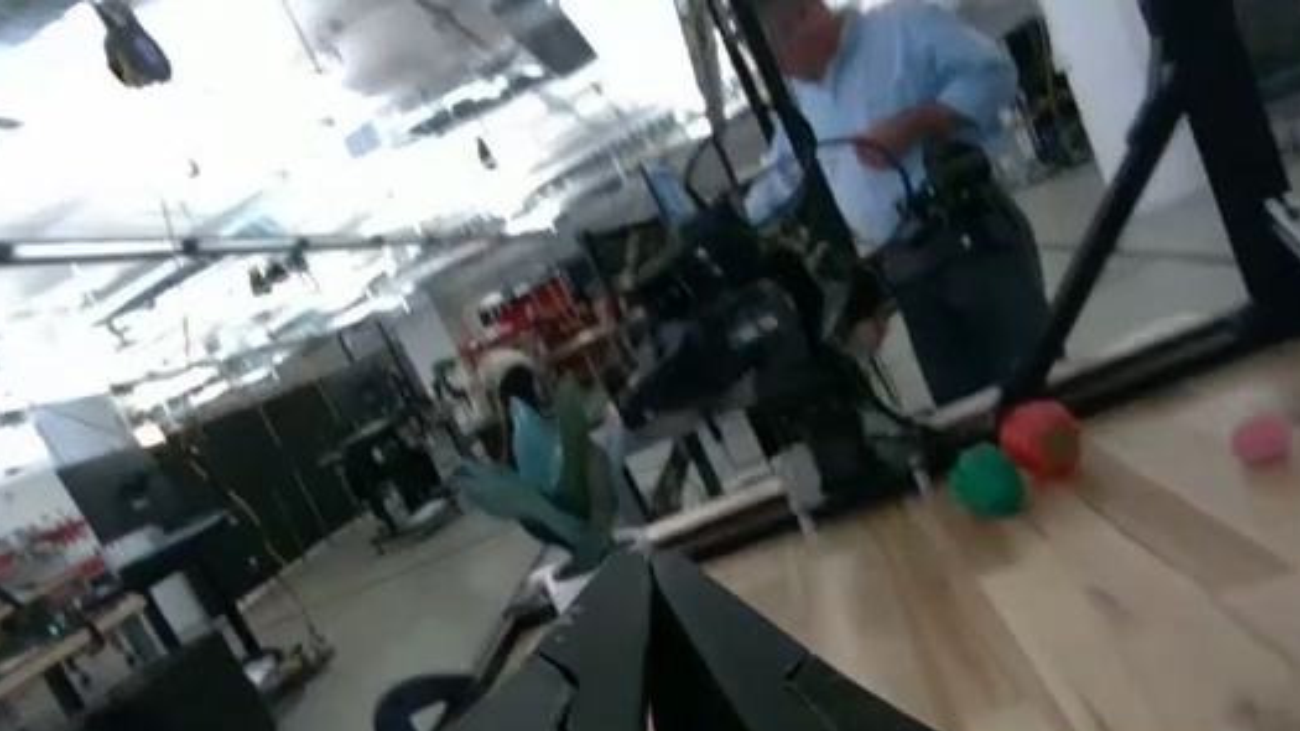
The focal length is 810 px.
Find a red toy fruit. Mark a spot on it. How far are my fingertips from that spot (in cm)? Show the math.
Where the fingertips would meet: at (660, 593), depth ≈ 11.0 cm
Red toy fruit: at (1038, 432), depth ≈ 59.7 cm
Forward = object depth − fingertip depth = 59.7 − 11.0 = 48.7 cm
Right of the fingertips ≈ 32.9 cm
Down from the fingertips ≈ -3.5 cm
Distance = √(forward² + right² + down²) = √(48.7² + 32.9² + (-3.5)²) = 58.9 cm
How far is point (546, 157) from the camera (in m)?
4.549
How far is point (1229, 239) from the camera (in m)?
0.625
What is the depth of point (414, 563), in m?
4.910
